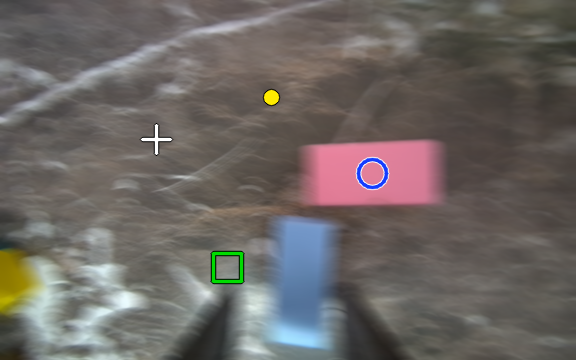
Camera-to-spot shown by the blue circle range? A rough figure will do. It's roughly 10 centimetres from the lens.
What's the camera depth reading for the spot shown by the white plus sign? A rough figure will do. The camera is 13 centimetres from the spot shown by the white plus sign.
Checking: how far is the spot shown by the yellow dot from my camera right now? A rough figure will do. Depth: 12 centimetres.
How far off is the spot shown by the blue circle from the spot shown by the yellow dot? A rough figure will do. That's roughly 7 centimetres.
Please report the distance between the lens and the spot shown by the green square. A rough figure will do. The depth is 12 centimetres.
